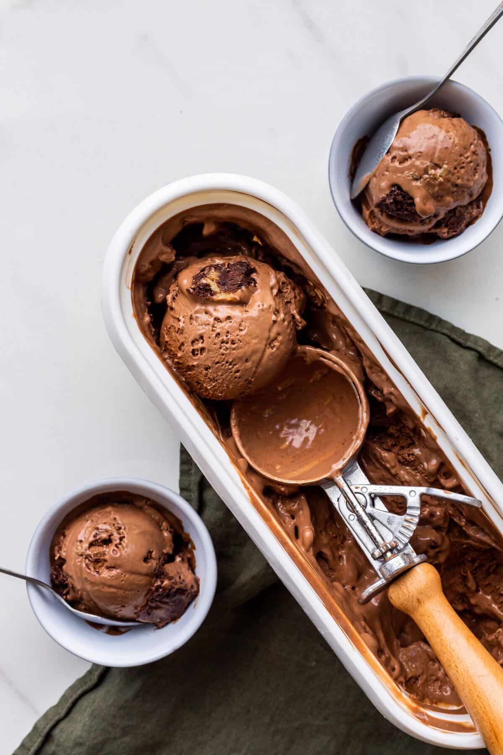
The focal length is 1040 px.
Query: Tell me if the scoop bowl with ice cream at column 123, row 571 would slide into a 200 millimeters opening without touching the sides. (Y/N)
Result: Y
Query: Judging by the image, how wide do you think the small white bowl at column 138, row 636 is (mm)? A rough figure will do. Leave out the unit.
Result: 94
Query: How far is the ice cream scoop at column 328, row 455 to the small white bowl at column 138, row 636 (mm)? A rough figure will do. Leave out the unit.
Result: 132
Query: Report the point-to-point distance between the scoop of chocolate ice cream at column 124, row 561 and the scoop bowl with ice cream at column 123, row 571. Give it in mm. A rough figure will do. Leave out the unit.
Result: 5
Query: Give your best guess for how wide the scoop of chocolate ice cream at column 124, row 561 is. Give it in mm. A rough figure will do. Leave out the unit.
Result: 76
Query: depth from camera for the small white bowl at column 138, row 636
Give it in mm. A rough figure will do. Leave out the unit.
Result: 523
